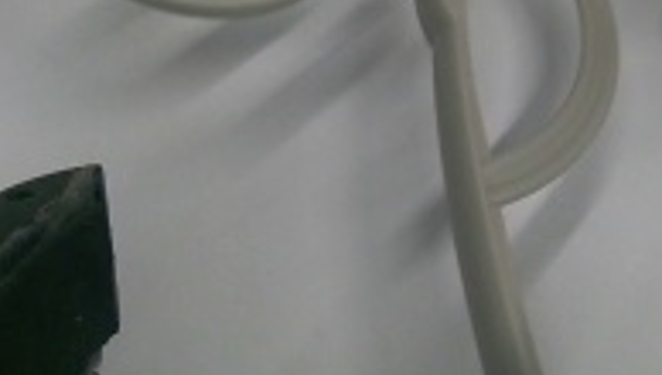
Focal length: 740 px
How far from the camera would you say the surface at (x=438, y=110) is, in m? 0.184 metres.
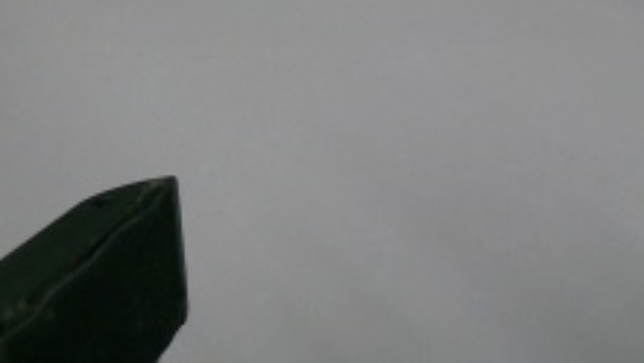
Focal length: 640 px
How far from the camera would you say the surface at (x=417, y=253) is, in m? 0.195 metres.
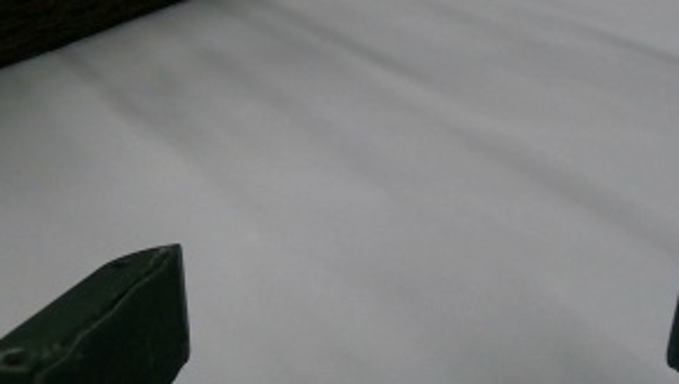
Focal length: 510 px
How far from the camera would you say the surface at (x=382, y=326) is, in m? 0.189 metres.
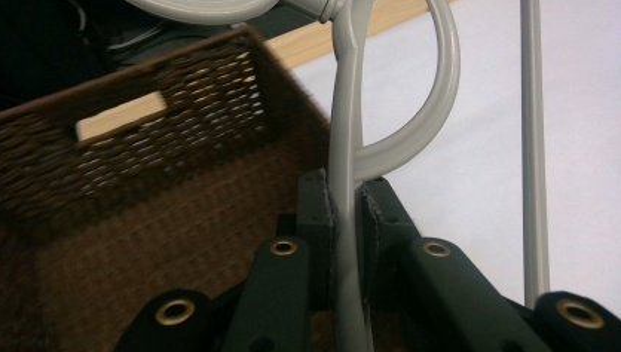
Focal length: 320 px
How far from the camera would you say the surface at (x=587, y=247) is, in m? 0.291 metres.
